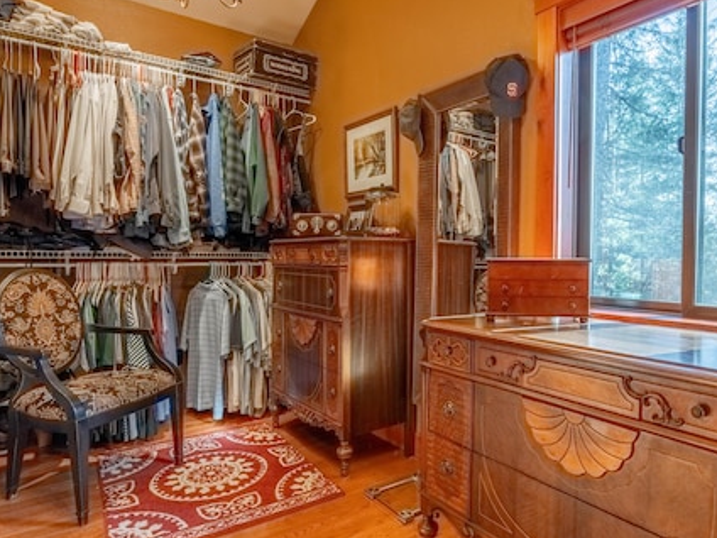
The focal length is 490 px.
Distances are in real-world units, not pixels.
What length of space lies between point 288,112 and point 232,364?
70.3 inches

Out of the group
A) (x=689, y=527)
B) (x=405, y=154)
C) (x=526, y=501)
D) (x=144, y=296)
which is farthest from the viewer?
(x=144, y=296)

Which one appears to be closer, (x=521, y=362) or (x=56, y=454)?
(x=521, y=362)

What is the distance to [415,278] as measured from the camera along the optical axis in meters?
2.53

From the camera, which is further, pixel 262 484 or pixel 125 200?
pixel 125 200

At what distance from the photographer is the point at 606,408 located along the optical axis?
108cm

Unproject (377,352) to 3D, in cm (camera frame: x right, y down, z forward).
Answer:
(11, 43, 252)

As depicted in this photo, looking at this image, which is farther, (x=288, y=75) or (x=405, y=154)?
(x=288, y=75)

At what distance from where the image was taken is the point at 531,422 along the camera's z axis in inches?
50.8

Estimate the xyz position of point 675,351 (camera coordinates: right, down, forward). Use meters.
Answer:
(0.75, 0.20, 1.08)

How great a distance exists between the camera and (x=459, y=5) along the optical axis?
2.24m

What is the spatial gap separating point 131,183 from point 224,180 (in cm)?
54

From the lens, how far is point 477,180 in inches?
85.7

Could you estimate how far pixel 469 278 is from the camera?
2.21m

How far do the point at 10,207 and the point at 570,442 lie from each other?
2.96 meters

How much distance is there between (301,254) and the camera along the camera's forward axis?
8.90 feet

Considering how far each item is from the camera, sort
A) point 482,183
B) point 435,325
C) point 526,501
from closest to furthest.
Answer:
point 526,501, point 435,325, point 482,183

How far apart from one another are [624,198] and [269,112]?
241 cm

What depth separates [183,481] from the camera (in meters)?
2.40

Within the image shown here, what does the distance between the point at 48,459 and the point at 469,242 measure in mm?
2437

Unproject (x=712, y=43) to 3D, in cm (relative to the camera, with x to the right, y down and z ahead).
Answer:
(117, -75, 148)

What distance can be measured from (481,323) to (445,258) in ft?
2.56

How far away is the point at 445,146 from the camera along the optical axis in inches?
91.7
